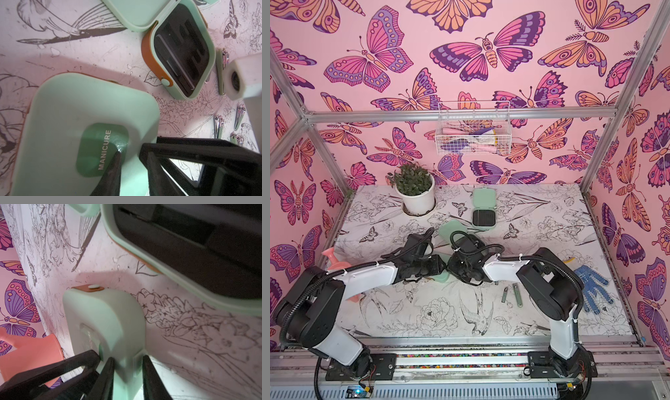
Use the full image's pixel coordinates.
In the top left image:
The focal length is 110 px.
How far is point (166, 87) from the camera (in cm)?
14.6
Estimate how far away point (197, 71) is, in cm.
16.5
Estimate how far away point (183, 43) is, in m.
0.150
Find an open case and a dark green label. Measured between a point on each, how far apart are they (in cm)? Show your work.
Open case: pixel (180, 56), depth ≈ 14.9 cm
Dark green label: pixel (88, 149), depth ≈ 8.4 cm
Gap across the image ≈ 13.1 cm
Depth gap = 14.9 - 8.4 = 6.5 cm
Distance = √(gap across the image² + depth gap²) = √(13.1² + 6.5²) = 14.6 cm
